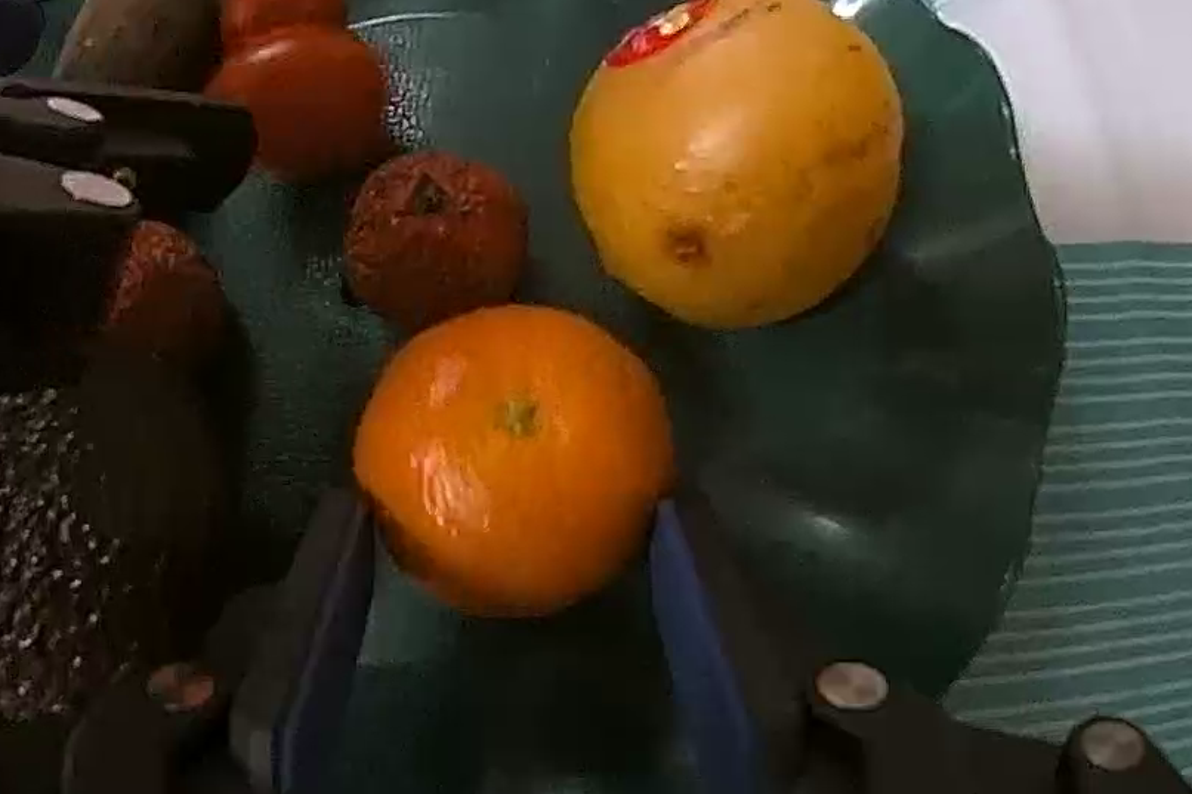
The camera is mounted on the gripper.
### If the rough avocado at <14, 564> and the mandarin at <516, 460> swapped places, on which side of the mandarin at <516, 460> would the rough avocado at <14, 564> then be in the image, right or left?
right

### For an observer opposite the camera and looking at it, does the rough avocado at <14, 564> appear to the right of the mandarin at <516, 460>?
yes

